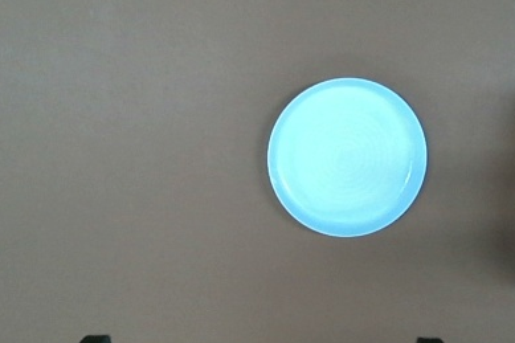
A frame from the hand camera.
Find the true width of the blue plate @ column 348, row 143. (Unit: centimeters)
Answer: Approx. 18.7 centimeters
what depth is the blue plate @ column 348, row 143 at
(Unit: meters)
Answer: Approx. 0.610 meters
